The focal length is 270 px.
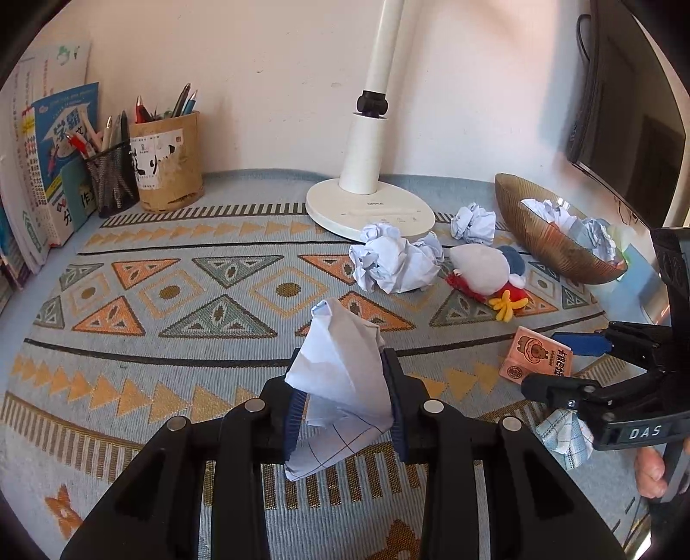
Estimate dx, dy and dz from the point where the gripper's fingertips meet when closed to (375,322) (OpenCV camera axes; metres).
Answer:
(0.025, -0.010, 0.059)

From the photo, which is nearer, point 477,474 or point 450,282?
point 477,474

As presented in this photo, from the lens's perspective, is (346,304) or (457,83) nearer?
(346,304)

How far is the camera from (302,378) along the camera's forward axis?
8.9cm

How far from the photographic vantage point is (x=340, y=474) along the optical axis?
4.31 inches

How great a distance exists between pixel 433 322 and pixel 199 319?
0.573 feet

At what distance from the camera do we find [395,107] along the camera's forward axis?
12.25 inches

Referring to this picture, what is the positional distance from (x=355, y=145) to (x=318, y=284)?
179 mm

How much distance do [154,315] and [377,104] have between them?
0.30 meters

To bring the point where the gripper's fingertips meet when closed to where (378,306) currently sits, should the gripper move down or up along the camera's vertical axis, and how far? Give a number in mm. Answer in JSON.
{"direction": "up", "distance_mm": 20}

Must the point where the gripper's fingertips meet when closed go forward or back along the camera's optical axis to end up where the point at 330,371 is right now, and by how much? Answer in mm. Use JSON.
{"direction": "back", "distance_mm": 41}

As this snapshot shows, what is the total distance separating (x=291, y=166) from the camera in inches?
13.97

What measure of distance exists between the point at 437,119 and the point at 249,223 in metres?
0.32

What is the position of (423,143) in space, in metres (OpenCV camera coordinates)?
(0.126, -0.224, 0.354)

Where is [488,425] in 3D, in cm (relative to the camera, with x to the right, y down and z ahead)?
(4.6, 4.4, 6.6)

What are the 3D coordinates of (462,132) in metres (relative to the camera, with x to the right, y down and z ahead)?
(0.193, -0.249, 0.342)

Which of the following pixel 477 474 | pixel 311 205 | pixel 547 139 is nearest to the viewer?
pixel 477 474

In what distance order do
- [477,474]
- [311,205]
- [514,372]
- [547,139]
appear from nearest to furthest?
[477,474], [514,372], [311,205], [547,139]

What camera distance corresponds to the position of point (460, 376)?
6.35 inches

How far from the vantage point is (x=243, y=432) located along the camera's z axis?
61 millimetres

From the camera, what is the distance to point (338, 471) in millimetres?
111

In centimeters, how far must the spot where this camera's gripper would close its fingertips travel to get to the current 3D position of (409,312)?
8.8

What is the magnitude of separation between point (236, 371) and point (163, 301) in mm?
91

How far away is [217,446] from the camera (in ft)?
0.20

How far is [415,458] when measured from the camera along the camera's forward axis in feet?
0.20

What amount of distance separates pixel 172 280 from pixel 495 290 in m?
0.28

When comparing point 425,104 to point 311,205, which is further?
point 425,104
